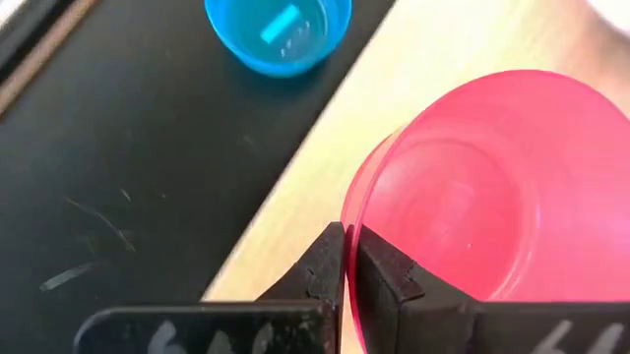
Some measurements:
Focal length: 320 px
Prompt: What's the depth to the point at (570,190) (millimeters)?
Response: Roughly 129 mm.

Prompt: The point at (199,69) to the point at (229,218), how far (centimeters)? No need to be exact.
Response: Roughly 14 cm.

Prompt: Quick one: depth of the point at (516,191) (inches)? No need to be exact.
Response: Roughly 5 in.

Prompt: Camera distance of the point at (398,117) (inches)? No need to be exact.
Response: Roughly 6 in.

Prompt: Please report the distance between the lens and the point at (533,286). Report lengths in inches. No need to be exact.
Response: Roughly 5 in.

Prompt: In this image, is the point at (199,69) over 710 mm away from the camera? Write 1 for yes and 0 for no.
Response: 0

